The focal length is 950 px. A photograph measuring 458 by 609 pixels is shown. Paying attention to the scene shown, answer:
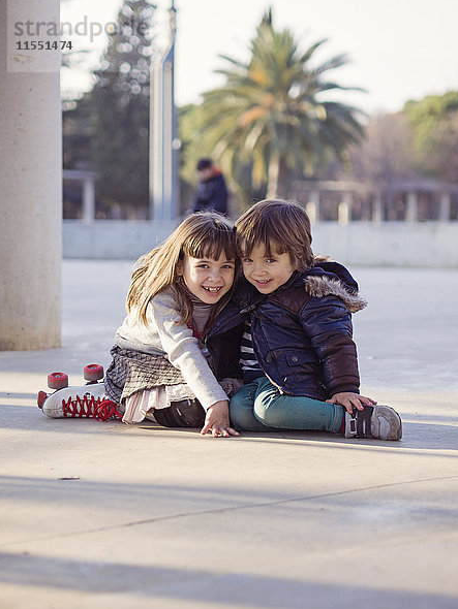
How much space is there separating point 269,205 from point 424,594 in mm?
2025

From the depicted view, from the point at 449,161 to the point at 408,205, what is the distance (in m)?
3.87

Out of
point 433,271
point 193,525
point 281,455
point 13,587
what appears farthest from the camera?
point 433,271

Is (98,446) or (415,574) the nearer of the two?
(415,574)

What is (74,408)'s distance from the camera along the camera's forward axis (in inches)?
161

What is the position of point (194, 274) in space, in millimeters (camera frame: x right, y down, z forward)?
(-135, -121, 3772)

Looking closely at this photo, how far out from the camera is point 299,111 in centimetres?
3301

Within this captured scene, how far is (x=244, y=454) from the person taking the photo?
3.35 metres

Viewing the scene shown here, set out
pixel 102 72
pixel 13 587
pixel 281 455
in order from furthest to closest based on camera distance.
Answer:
1. pixel 102 72
2. pixel 281 455
3. pixel 13 587

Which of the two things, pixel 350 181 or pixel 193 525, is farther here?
pixel 350 181

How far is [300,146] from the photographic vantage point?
110 feet

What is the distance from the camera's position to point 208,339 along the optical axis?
3875 millimetres

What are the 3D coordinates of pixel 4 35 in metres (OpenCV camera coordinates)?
(-1.46, -1.75, 6.20)

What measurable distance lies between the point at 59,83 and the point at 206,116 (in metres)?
27.5

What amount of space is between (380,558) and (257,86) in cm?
3155

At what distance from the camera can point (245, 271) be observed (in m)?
3.77

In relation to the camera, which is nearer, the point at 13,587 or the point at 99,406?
the point at 13,587

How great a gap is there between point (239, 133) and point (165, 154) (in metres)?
10.8

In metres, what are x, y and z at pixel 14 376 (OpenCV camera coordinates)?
(-1.17, 0.39, 5.18)

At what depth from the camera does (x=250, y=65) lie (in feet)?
108

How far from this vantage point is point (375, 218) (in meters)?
63.8

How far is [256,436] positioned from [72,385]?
1389 millimetres

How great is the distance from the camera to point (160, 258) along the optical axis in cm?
390
